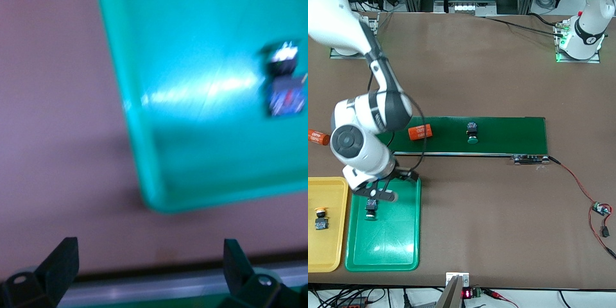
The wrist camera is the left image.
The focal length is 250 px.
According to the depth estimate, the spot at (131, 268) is 34.1 cm from the camera.
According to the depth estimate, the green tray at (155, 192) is 30.1 cm from the camera.
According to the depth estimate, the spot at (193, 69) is 28.9 cm from the camera.
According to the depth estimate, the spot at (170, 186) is 31.3 cm from the camera.
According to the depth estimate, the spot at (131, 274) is 34.3 cm from the camera.
